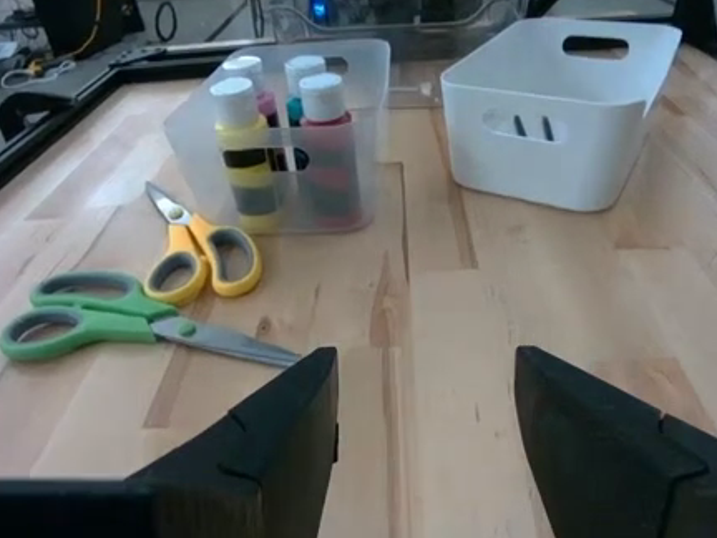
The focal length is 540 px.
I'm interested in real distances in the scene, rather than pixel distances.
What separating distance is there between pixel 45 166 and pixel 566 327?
19.48 inches

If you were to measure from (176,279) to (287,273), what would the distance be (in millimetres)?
74

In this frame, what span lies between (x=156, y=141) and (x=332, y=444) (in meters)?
0.515

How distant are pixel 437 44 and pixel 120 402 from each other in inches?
22.20

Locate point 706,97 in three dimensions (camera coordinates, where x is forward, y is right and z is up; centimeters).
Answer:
(50.2, 33.5, 16.6)

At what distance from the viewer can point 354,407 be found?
25.7 centimetres

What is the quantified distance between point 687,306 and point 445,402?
0.150 m

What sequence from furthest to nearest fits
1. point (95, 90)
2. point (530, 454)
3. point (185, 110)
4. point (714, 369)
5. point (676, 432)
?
point (95, 90) → point (185, 110) → point (714, 369) → point (530, 454) → point (676, 432)

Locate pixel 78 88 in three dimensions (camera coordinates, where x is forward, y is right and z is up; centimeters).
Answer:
(64.1, -32.8, 21.1)

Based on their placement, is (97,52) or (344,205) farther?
(97,52)

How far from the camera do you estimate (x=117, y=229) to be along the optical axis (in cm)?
41.6

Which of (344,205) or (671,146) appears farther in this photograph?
(671,146)

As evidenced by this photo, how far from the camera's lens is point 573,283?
312 mm

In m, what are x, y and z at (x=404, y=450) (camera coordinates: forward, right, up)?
(0.236, 0.020, -0.080)

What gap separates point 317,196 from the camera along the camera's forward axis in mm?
370

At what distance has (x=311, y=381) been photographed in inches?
3.42

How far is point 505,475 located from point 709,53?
2.058ft

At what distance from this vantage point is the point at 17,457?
0.255m

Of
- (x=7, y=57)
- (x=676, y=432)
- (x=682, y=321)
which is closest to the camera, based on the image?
(x=676, y=432)

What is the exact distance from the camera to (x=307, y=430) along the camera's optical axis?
77 millimetres

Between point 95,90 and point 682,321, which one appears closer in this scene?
point 682,321

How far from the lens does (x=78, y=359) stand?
0.998 ft

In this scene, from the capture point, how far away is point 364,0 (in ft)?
2.176
